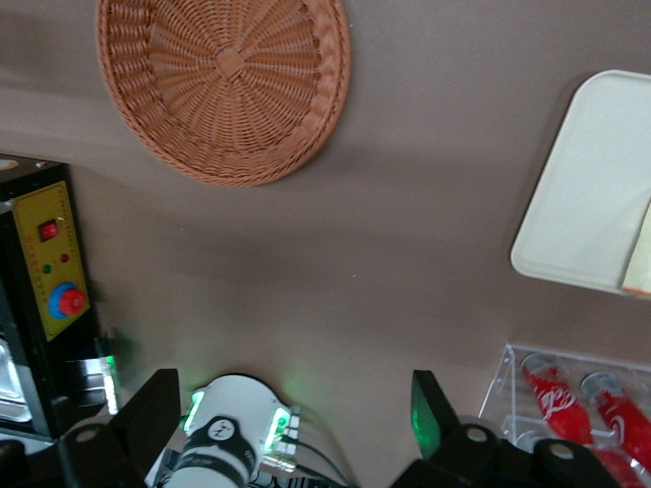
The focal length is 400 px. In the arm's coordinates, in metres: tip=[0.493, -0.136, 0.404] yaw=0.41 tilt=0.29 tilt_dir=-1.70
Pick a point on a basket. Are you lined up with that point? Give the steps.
Basket: at (223, 81)
Spot straight below the gripper: (362, 167)
Offset right in the picture ≈ -0.176 m
Offset up in the picture ≈ 0.108 m
Picture right, in the arm's axes = (cos(yaw), sin(yaw)) = (cos(0.41), sin(0.41)) = (0.917, 0.399)
Picture up, in the arm's axes = (-sin(yaw), cos(yaw)) = (-0.399, 0.917)
Move = offset right × picture right + offset up × picture up = -0.176 × (0.917, 0.399) + 0.108 × (-0.399, 0.917) = (-0.204, 0.029) m
Goal = tip + move = (0.493, -0.136) + (-0.204, 0.029) = (0.289, -0.107) m
Length of the move = √((-0.204)² + 0.029²) = 0.206 m
Lined up (within 0.02 m)? 0.206 ≥ 0.02, so no
